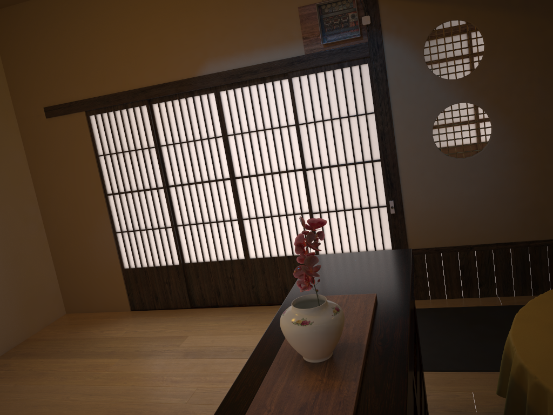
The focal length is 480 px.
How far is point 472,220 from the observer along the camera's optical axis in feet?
12.2

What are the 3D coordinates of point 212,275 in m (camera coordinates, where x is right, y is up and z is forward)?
(-0.60, -0.77, 4.51)

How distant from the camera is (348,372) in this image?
4.26 ft

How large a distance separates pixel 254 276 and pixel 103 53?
2431 mm

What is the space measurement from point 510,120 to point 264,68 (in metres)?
1.92

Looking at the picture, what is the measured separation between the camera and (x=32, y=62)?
451 cm

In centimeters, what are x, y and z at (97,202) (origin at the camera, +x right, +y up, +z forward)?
(-173, -8, 464)

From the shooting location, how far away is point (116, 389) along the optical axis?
3.35m

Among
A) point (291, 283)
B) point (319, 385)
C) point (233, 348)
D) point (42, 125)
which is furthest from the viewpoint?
point (42, 125)

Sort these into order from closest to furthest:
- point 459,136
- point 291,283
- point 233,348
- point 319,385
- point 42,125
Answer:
point 319,385 → point 233,348 → point 291,283 → point 42,125 → point 459,136

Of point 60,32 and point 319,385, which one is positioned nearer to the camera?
point 319,385

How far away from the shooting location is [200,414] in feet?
9.52

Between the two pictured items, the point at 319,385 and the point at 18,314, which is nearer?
the point at 319,385

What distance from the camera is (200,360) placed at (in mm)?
3557

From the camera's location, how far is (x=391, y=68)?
143 inches

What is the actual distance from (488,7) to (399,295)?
8.37 ft

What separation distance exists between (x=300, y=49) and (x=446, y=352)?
2.46 m

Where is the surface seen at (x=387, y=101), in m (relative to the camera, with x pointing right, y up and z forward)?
(0.86, 0.71, 3.69)

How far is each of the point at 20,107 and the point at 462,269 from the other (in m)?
4.31

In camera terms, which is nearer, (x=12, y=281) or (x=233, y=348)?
(x=233, y=348)

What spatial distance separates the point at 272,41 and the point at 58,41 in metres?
2.05

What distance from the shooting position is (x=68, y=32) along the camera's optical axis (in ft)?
14.2

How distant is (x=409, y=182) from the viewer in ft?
12.4
